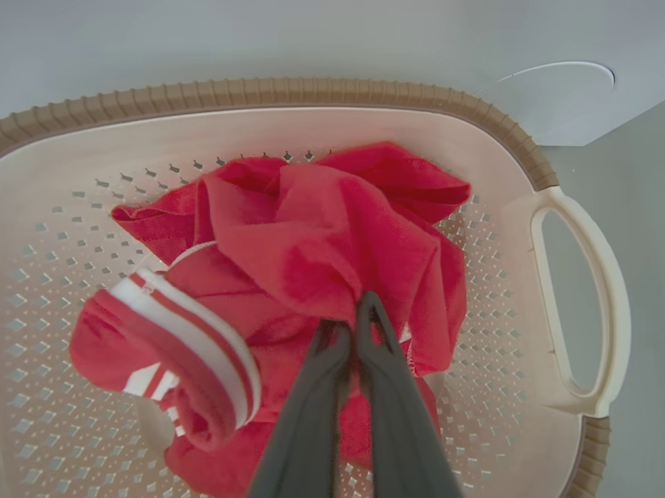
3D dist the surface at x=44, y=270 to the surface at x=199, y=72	12.1 cm
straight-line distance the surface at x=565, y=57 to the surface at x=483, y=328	16.0 cm
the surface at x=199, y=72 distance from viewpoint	16.2 cm
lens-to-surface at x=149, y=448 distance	21.4 cm
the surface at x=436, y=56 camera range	16.3 cm
